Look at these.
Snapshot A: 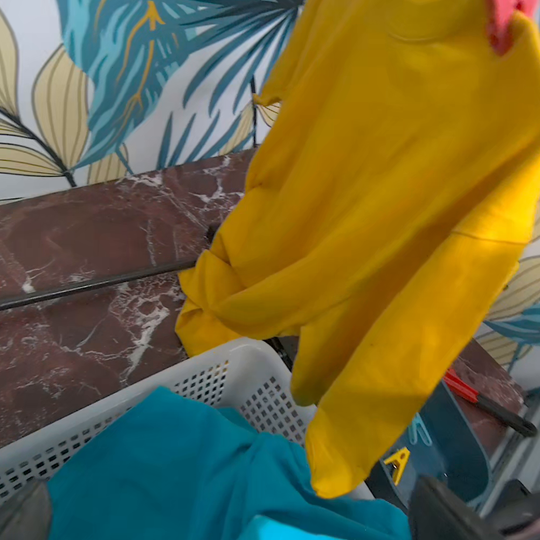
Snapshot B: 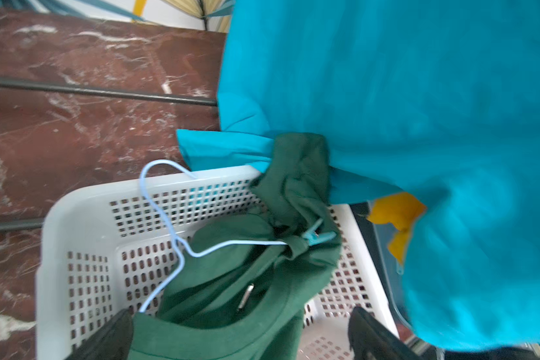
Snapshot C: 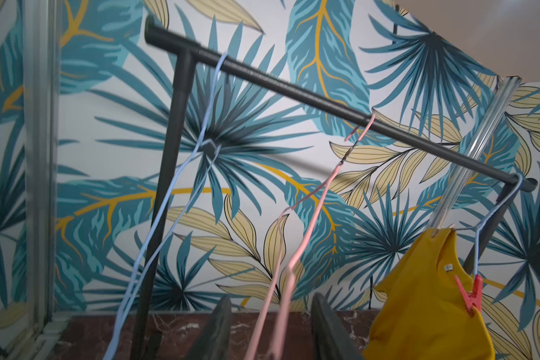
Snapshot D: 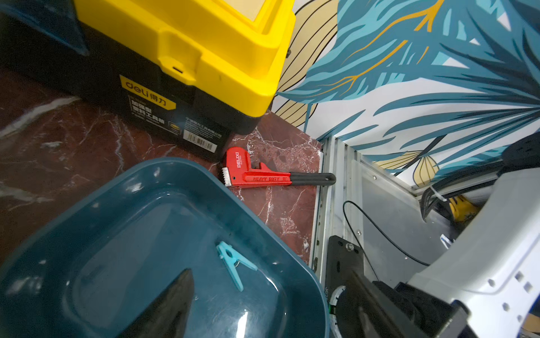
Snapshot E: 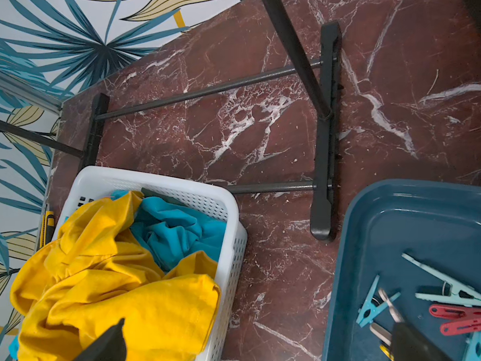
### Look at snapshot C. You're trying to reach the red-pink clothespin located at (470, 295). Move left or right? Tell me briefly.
Should be right.

